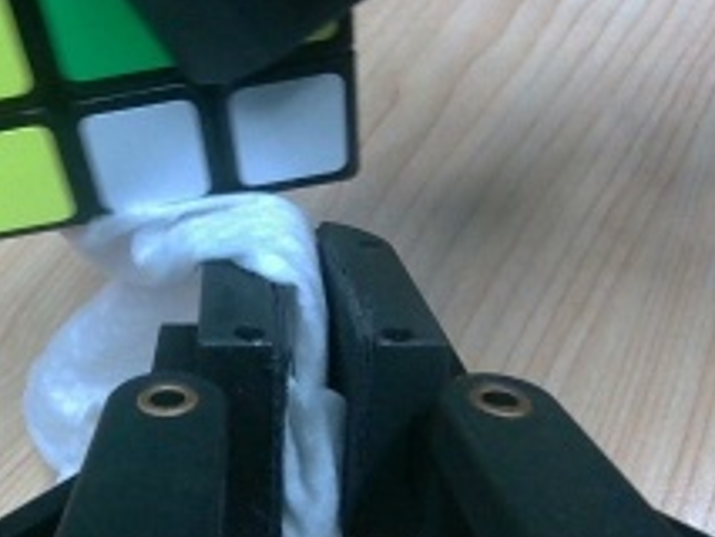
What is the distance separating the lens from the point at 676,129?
22.2 centimetres

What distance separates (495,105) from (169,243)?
0.154 m

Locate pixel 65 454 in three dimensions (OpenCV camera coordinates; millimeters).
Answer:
(-60, 38, 142)

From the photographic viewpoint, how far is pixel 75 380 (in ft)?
0.434

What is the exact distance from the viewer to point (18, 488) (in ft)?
0.503

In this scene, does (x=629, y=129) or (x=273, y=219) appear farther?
(x=629, y=129)

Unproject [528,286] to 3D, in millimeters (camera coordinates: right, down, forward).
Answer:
(40, 4, 188)

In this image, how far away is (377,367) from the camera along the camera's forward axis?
3.07 inches

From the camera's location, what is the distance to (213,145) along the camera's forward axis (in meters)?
0.108

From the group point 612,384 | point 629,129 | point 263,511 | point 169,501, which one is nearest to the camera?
point 169,501

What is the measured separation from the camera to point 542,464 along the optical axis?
0.217 ft

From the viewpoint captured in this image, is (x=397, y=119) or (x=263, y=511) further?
(x=397, y=119)

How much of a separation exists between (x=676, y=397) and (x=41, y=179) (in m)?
0.138

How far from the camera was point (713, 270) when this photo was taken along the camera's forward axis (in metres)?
0.191

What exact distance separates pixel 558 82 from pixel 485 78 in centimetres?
2.2

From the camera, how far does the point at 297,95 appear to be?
0.110 meters

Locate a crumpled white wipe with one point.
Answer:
(95, 364)
